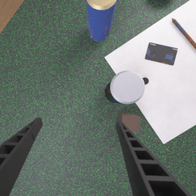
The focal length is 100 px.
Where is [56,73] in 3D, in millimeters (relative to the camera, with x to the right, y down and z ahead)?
(-137, -80, 324)

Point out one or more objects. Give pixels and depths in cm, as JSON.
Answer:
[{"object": "pen", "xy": [187, 36], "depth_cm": 33.7}, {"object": "cap", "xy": [146, 80], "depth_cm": 32.1}, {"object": "block", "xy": [130, 121], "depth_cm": 27.7}, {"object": "card", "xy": [161, 53], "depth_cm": 33.8}, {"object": "can", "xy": [125, 88], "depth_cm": 20.7}]

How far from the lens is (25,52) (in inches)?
12.67

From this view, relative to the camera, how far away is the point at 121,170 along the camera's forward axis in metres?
0.33

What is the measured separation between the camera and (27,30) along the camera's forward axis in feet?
1.06

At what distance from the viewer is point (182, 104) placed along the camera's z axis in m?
0.34

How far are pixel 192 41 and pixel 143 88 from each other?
0.27 metres

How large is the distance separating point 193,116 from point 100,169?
0.32 m

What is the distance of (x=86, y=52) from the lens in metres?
0.33

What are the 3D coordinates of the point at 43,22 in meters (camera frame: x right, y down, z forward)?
(-0.183, -0.251, 0.328)

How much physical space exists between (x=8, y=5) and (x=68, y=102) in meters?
1.45

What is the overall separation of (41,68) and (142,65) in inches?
12.63

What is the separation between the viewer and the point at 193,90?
1.114 ft

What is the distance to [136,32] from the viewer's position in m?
0.34

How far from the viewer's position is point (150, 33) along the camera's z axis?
0.34 meters

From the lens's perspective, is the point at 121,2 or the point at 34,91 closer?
the point at 34,91
